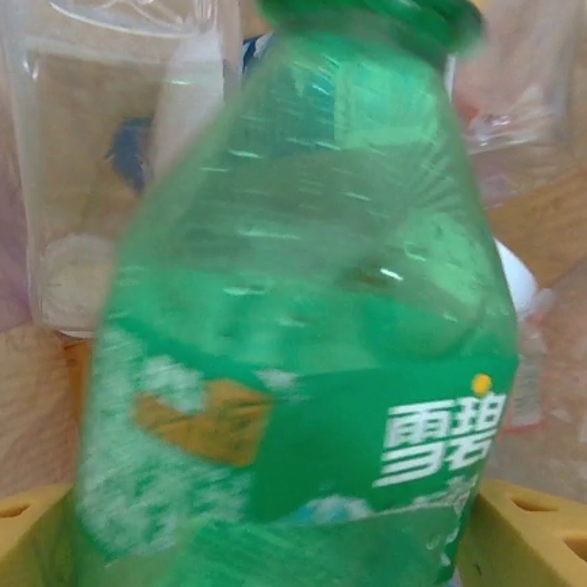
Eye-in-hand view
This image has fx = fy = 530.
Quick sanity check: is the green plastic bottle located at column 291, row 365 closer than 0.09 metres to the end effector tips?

yes

